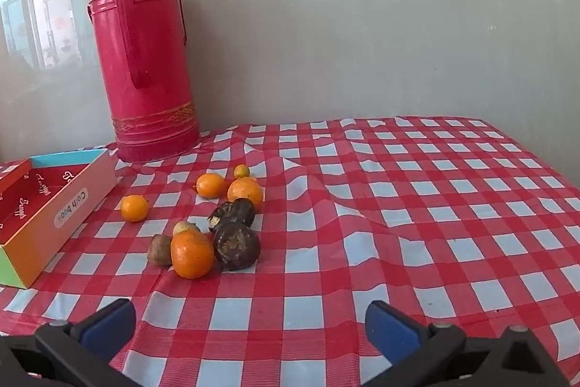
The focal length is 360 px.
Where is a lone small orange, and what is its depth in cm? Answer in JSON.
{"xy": [134, 208], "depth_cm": 40.1}
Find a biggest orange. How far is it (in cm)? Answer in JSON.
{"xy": [192, 253], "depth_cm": 30.1}
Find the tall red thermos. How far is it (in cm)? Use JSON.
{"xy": [148, 57], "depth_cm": 48.8}
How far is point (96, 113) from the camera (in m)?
0.69
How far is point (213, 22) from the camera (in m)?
0.59
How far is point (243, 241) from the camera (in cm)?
31.6
